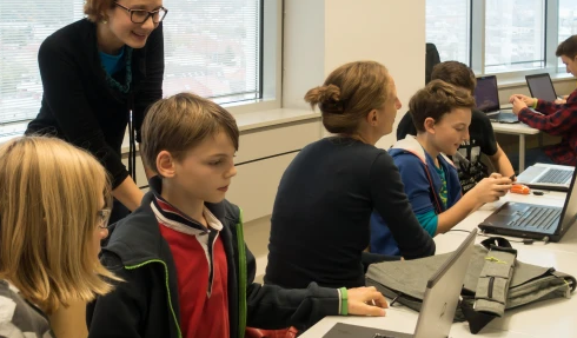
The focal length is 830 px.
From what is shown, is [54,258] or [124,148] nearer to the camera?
[54,258]

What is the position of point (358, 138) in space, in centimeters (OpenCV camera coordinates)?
(20, -9, 239)

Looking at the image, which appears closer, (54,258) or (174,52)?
(54,258)

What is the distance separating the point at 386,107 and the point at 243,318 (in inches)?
33.2

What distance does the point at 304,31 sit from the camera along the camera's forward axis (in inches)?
181

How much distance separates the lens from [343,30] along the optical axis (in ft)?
15.2

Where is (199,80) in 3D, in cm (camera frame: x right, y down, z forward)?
(-46, -46, 433)

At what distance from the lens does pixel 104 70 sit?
257 centimetres

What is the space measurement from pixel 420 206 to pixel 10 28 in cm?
178

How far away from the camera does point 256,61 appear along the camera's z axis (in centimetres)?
474

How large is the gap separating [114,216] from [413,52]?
2852 mm

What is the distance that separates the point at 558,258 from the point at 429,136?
2.39ft

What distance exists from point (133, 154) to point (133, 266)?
1.36m

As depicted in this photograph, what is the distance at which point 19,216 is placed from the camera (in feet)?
3.78

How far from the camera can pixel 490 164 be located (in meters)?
4.13

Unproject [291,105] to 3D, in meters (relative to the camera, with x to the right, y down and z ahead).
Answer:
(0.02, -0.36, 4.76)

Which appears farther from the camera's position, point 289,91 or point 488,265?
point 289,91

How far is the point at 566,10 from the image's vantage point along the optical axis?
833 centimetres

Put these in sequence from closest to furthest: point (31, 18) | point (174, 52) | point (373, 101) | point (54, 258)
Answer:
point (54, 258) → point (373, 101) → point (31, 18) → point (174, 52)

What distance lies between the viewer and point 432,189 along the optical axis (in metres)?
2.84

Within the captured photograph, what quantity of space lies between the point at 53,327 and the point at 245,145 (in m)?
2.82

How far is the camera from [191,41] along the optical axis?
4235 millimetres

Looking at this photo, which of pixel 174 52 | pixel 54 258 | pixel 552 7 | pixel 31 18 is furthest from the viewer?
pixel 552 7
